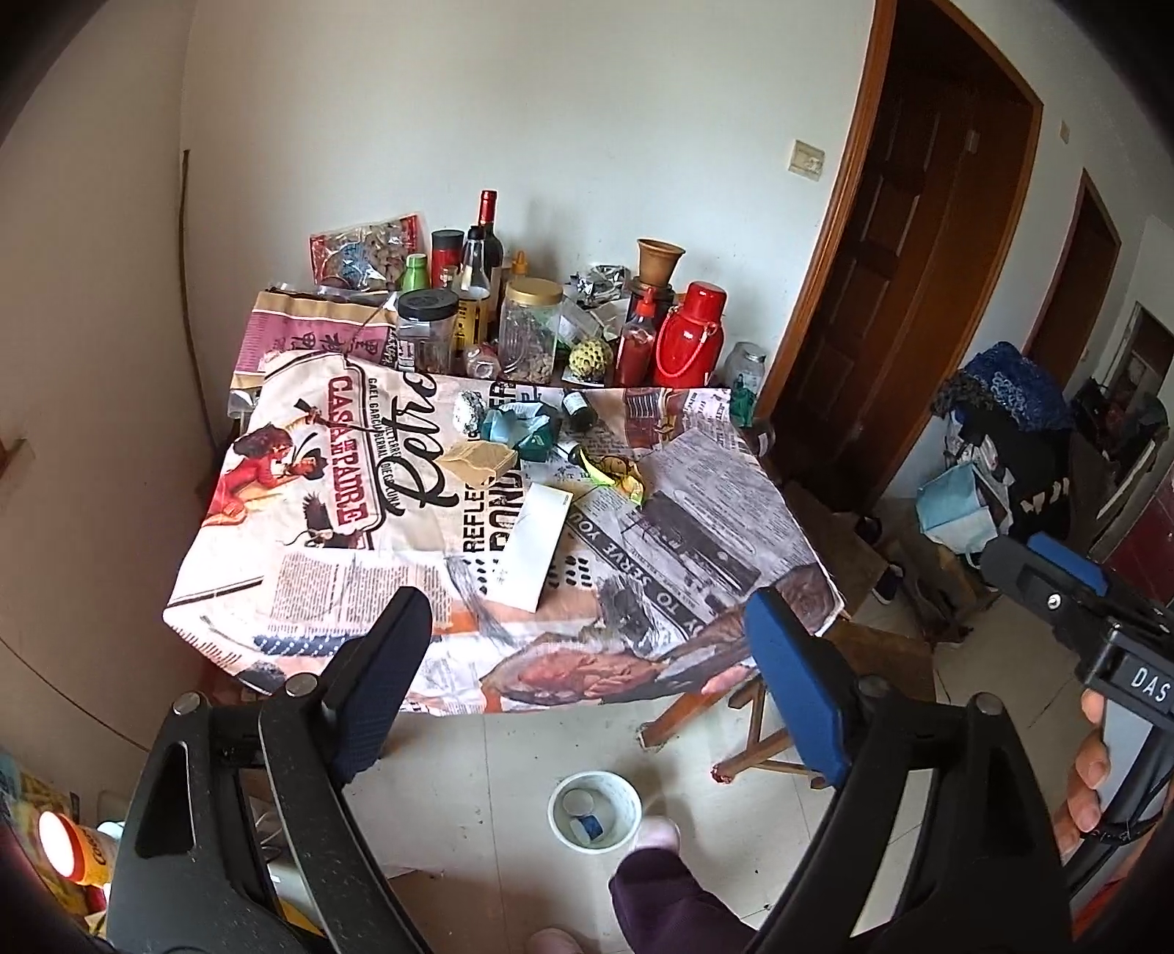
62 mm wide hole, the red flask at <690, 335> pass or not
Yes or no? No
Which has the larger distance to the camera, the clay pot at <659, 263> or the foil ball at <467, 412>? The clay pot
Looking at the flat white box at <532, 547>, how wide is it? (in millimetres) 49 mm
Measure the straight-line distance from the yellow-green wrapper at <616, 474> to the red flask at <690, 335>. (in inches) 11.5 in
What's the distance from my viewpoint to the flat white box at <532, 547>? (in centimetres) 45.6 cm
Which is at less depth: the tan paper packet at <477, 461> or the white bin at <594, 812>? The tan paper packet
